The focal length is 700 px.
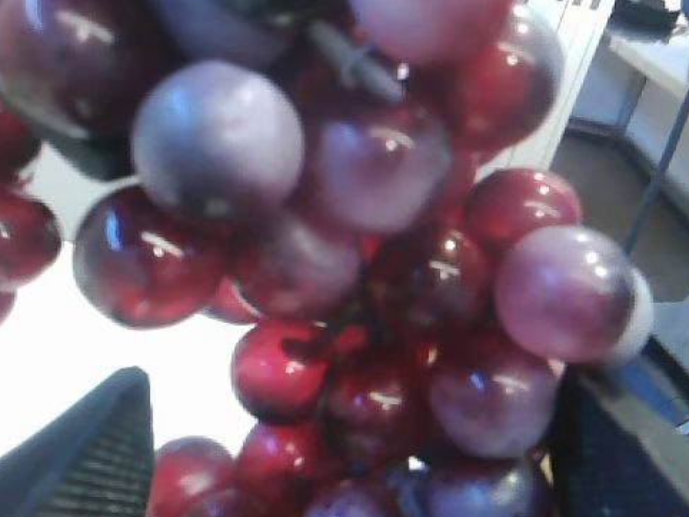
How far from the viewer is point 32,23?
0.299 feet

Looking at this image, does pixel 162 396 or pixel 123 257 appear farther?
pixel 162 396

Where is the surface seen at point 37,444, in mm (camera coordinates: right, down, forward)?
(-39, 24, 92)

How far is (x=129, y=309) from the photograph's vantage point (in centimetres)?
10.3

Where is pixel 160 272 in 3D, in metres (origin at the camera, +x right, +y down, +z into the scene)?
(-0.026, 0.002, 0.101)

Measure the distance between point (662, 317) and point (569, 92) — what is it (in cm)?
251.3

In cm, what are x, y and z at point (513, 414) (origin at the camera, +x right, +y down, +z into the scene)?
(2.5, 2.3, 10.6)

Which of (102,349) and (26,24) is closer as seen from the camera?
(26,24)

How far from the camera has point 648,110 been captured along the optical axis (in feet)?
11.60

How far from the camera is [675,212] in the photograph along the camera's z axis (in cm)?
321.0

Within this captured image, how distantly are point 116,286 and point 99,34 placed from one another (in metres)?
0.04

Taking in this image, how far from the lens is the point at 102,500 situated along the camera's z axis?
98 mm

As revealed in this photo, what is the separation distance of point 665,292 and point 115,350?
7.569 feet

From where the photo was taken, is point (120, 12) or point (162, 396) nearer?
point (120, 12)

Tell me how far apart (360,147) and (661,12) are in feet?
11.11

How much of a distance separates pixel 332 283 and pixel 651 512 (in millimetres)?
51

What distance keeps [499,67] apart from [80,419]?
76 mm

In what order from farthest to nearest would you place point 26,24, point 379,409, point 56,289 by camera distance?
point 56,289 → point 379,409 → point 26,24

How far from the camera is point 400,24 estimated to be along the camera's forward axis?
8.9cm

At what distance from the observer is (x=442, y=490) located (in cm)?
11.2

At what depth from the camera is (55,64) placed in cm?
9.1

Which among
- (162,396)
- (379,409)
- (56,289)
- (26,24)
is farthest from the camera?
(56,289)

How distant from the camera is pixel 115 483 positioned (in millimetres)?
103
